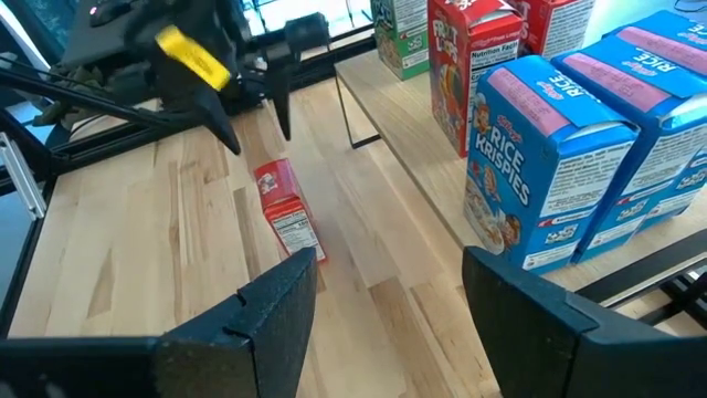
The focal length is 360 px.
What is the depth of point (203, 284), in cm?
46.2
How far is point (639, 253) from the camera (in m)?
0.234
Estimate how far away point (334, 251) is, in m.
0.463
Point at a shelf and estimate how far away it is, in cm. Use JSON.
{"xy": [431, 188], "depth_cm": 31.2}
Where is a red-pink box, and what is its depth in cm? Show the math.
Position in the image: (288, 208)
Edge pixels: (269, 223), (308, 207)
Size in the image = √((308 - 269)² + (223 - 207)²) = 42 px
Real size ≈ 4.3 cm
Distance from the camera = focal length × real size / size in the image = 360 × 4.3 / 42 = 36.9 cm
